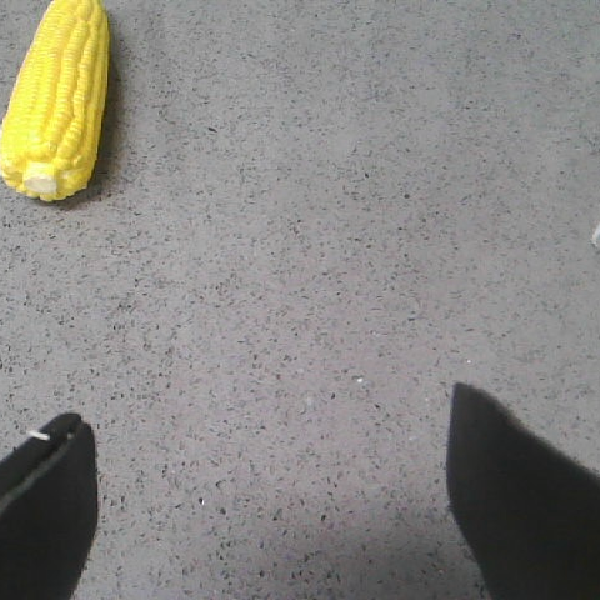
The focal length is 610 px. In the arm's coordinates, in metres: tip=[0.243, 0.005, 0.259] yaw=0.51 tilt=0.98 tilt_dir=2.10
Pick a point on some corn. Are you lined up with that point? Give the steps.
Corn: pixel (46, 150)
Going straight down, the gripper lands at: (290, 597)
Offset right in the image ~ -0.116 m
Offset up in the image ~ 0.198 m
Image right, in the arm's axes = (cos(yaw), sin(yaw)) = (cos(0.51), sin(0.51)) = (0.873, 0.488)
Image up, in the arm's axes = (-sin(yaw), cos(yaw)) = (-0.488, 0.873)
Move = offset right * image right + offset up * image up = -0.116 * (0.873, 0.488) + 0.198 * (-0.488, 0.873) = (-0.198, 0.116) m
Target = tip + move = (0.243, 0.005) + (-0.198, 0.116) = (0.045, 0.121) m
Length of the move = sqrt((-0.198)**2 + 0.116**2) = 0.229 m
Lined up (within 0.02 m)? 0.229 >= 0.02, so no
